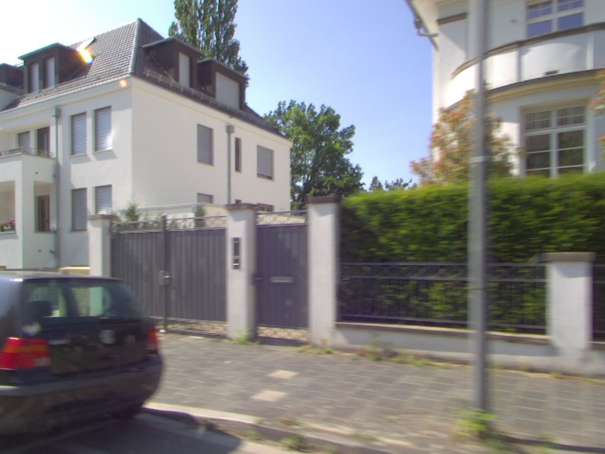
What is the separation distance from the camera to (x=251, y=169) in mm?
24860

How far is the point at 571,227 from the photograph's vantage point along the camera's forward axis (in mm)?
6040

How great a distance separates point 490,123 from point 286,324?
4.74 metres

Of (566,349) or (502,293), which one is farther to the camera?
(502,293)

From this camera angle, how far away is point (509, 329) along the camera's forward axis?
6.24m

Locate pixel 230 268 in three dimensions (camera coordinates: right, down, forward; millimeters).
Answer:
(-1249, 694, 8171)

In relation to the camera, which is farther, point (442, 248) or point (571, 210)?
point (442, 248)

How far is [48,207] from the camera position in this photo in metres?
21.4

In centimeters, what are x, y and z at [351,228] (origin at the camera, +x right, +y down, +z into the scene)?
(74, 2, 744)

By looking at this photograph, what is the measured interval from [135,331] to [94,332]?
488 mm

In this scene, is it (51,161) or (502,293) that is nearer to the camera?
(502,293)

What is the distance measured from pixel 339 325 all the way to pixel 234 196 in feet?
55.7

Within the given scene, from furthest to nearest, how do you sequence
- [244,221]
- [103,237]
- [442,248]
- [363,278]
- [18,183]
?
[18,183]
[103,237]
[244,221]
[363,278]
[442,248]

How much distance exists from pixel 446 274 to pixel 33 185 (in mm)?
17780

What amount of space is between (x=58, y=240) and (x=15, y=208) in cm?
459

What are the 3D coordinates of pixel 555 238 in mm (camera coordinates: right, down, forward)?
(3090, 144, 6104)

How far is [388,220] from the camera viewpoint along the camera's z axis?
7.19 metres

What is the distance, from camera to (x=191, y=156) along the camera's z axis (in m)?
20.7

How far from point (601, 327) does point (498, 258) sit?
4.43ft

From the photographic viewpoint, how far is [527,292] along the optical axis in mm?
6275

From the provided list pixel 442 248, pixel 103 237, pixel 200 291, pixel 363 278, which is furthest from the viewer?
pixel 103 237

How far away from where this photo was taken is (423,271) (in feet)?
22.6

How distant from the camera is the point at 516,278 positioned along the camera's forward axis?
6.50m
